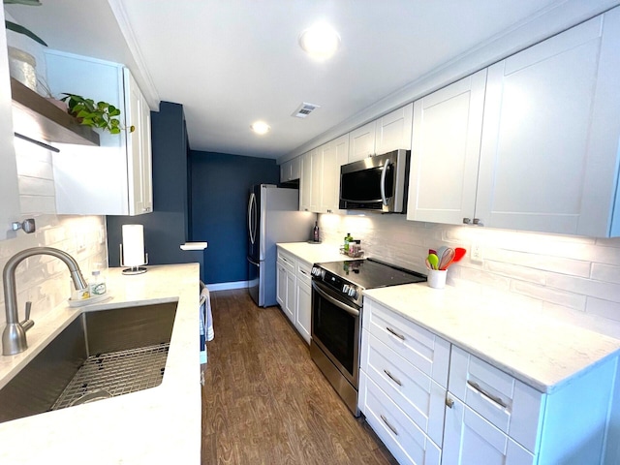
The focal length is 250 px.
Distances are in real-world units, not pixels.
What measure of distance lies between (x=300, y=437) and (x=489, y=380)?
4.18ft

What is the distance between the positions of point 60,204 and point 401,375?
2061mm

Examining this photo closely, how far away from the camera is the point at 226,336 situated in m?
2.88

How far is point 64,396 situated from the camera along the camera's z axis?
1.02 m

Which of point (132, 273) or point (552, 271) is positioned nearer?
point (552, 271)

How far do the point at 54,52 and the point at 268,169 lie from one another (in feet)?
10.9

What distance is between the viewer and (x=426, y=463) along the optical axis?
127cm

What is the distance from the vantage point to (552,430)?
35.8 inches

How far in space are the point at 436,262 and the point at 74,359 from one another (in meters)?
2.11

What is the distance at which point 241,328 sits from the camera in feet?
10.1

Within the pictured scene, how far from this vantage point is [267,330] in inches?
120

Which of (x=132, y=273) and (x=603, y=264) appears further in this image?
(x=132, y=273)

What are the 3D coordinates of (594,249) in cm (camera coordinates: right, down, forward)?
(132, 8, 118)

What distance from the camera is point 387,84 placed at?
1.73 m

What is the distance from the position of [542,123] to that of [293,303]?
2629mm

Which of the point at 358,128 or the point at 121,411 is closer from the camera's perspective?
the point at 121,411

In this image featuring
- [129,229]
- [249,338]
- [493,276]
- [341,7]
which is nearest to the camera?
[341,7]

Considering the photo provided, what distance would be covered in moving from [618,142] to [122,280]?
2700 mm

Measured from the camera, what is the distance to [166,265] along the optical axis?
222 centimetres

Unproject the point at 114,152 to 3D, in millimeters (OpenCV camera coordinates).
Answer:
(-1099, -450, 1423)

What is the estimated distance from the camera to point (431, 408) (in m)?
1.24

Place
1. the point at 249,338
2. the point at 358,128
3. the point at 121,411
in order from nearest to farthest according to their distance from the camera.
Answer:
the point at 121,411 → the point at 358,128 → the point at 249,338

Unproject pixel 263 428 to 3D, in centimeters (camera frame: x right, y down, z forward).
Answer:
(-31, 134, 172)
